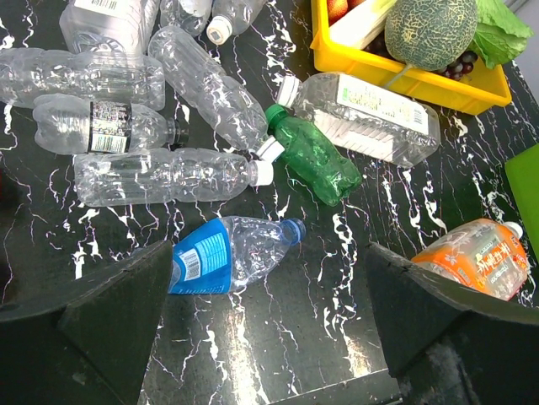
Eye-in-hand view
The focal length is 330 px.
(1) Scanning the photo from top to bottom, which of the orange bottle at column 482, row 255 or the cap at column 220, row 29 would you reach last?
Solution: the orange bottle
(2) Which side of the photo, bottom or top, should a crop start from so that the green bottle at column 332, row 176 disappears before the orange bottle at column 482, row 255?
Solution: top
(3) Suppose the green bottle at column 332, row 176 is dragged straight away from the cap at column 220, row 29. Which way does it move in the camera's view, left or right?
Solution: right
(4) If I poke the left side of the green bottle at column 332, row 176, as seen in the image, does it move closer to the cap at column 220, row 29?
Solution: no
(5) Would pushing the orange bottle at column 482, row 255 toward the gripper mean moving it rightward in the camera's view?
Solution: no
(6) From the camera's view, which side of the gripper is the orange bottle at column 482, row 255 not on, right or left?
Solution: left
